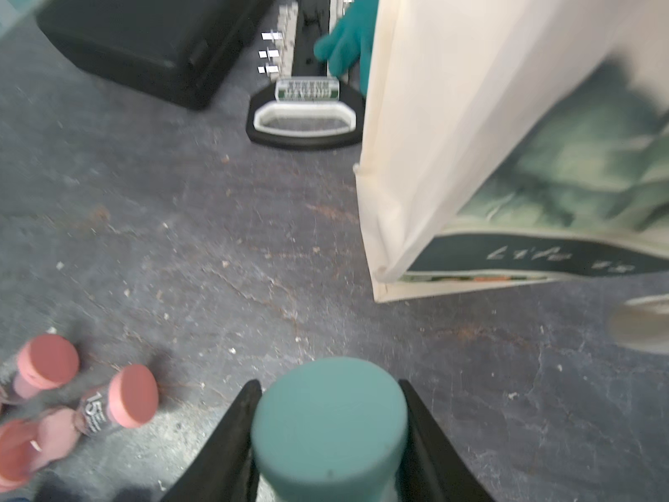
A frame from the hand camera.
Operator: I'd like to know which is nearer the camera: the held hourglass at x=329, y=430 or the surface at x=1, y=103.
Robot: held hourglass at x=329, y=430
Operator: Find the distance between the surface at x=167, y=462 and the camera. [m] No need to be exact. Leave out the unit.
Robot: 0.23
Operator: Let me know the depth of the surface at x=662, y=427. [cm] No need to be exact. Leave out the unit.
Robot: 23
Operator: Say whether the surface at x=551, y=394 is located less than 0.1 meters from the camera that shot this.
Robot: No
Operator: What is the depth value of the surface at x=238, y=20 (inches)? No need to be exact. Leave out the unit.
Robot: 13
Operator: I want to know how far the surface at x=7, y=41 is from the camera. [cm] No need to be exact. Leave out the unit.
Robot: 37
